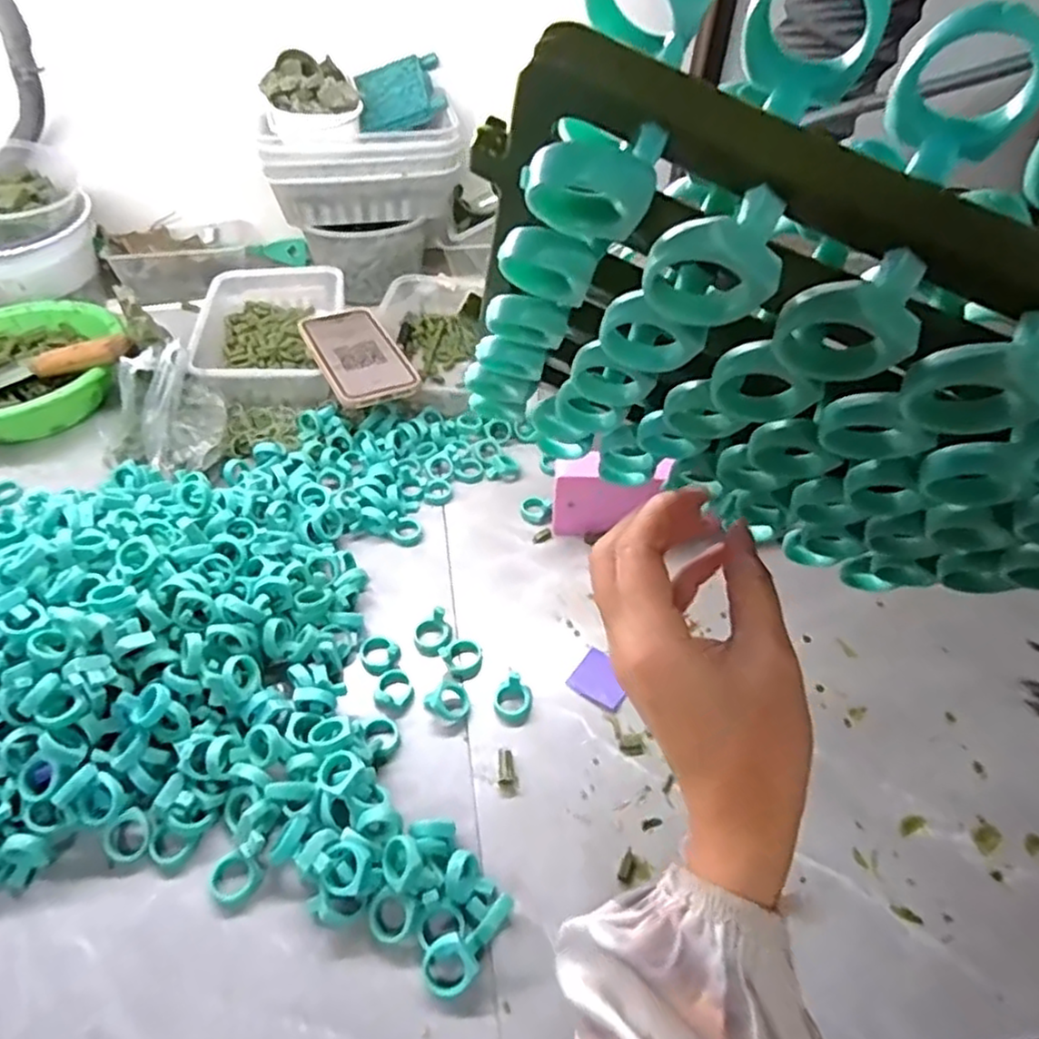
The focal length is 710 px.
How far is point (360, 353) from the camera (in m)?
0.684
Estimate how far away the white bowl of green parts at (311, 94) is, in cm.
75.9
